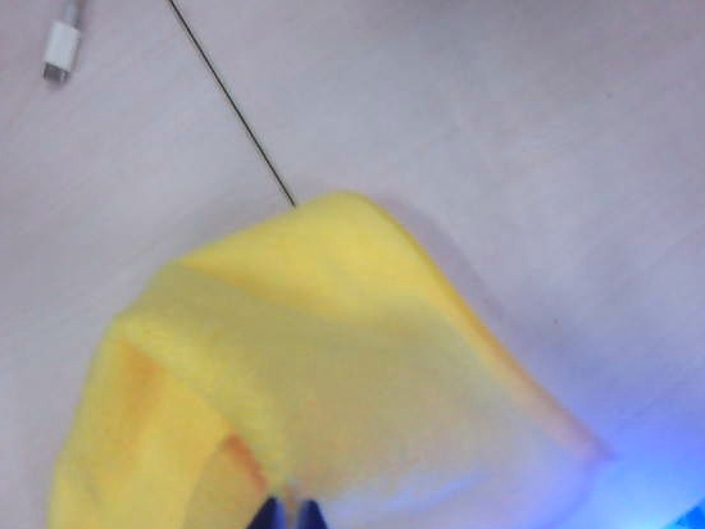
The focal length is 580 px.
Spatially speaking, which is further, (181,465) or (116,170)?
(116,170)

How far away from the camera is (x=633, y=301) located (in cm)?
28.2

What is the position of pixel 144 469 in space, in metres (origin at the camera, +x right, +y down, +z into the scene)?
(-0.085, 0.083, 0.235)

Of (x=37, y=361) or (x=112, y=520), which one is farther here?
(x=37, y=361)

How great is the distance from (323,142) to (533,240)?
0.366 ft

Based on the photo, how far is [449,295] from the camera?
0.858 ft

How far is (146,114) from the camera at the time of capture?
275 millimetres

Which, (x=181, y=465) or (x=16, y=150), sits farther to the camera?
(x=16, y=150)

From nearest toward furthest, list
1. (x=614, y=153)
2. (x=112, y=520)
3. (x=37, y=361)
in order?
(x=112, y=520), (x=37, y=361), (x=614, y=153)

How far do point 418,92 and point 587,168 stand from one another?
0.09 meters

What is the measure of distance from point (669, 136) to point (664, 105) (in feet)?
0.05

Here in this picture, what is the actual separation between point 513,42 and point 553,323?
0.459ft

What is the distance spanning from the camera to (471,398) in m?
0.25

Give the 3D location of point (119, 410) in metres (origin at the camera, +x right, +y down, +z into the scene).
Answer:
(-0.095, 0.060, 0.236)

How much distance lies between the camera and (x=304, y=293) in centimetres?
24.6

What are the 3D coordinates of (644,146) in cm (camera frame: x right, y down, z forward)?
(14.4, -5.8, 29.2)

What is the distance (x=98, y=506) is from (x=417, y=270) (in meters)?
0.17

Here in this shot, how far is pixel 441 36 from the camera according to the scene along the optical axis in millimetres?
291

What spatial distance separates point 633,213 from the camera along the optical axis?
28.8cm

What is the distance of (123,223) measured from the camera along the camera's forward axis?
0.27 metres

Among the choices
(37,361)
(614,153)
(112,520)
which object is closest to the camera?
(112,520)

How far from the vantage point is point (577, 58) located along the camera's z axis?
29.5cm

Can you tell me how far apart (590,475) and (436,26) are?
22.8 cm
